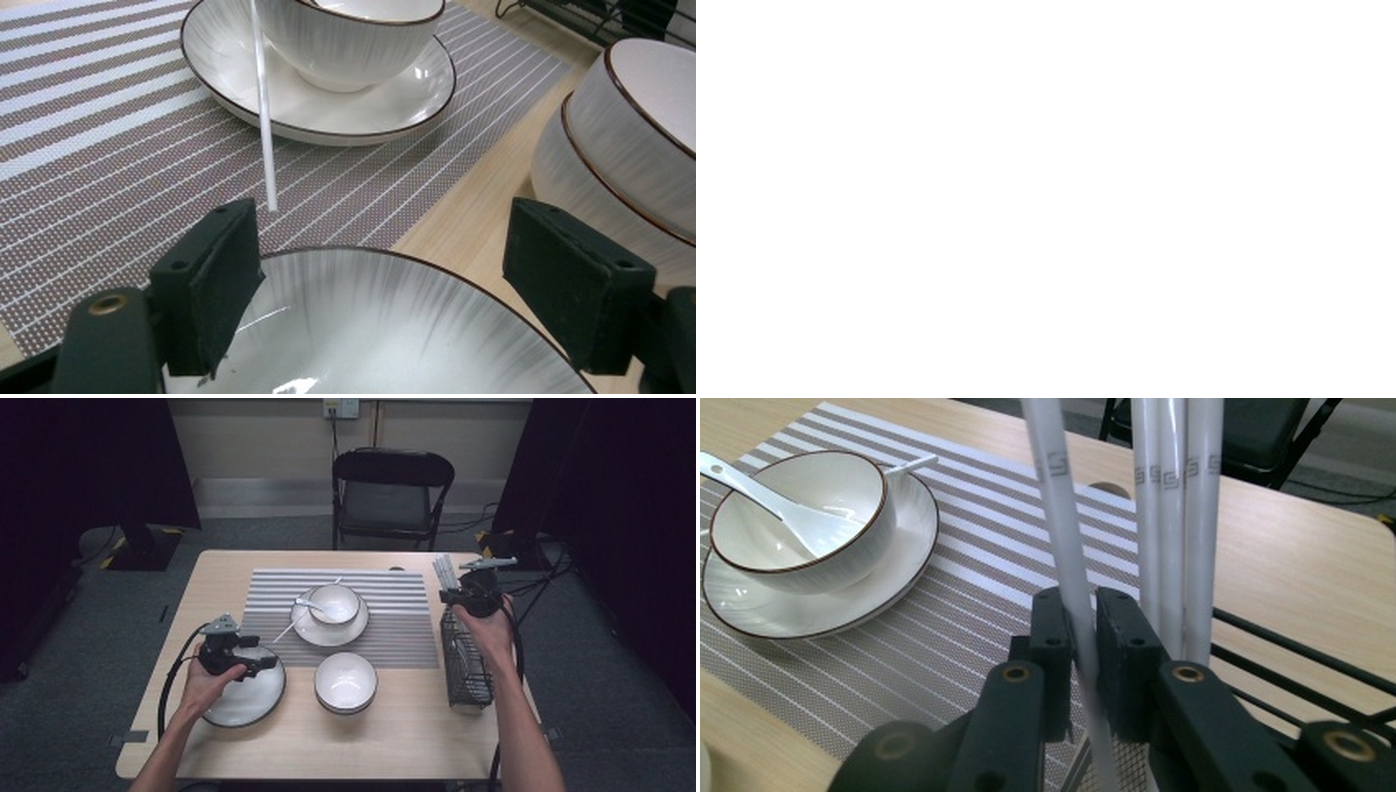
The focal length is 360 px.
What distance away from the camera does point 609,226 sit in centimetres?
15.8

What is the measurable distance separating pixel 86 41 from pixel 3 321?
0.631 feet

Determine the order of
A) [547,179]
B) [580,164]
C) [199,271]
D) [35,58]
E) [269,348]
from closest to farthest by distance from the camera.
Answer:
[199,271]
[269,348]
[580,164]
[547,179]
[35,58]

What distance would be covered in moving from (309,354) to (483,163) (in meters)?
0.173

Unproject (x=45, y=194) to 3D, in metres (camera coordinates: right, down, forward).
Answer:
(-0.145, -0.001, 0.168)

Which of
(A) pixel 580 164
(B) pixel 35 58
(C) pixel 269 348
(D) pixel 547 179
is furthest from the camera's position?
(B) pixel 35 58

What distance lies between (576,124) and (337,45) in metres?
0.124

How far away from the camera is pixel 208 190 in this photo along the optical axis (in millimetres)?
188

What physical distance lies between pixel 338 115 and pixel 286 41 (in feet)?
0.181

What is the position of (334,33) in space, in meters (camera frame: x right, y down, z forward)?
(-0.007, -0.083, 0.181)

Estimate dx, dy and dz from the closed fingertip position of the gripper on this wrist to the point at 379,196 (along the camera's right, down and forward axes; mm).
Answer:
(9, -8, 95)

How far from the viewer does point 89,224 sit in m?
0.164

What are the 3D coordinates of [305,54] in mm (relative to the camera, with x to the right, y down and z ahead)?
(-24, -79, 198)

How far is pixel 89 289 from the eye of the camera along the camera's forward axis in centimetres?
14.7

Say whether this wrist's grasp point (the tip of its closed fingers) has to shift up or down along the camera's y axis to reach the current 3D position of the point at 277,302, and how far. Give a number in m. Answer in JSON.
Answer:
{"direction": "down", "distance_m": 0.032}

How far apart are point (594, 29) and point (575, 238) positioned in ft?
1.217

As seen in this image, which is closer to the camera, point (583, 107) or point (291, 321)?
point (291, 321)

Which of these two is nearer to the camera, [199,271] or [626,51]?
[199,271]

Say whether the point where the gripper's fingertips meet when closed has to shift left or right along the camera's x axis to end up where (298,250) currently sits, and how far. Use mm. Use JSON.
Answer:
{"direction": "left", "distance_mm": 29}

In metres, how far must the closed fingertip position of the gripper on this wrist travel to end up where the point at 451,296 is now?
0.050

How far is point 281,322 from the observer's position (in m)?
0.135

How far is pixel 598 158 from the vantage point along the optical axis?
0.509 ft

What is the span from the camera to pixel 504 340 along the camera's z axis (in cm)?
13.3

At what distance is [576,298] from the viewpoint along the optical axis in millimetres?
72

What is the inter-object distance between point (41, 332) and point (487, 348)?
6.72 inches

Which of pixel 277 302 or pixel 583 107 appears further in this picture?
pixel 583 107

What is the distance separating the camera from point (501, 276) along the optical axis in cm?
19.1
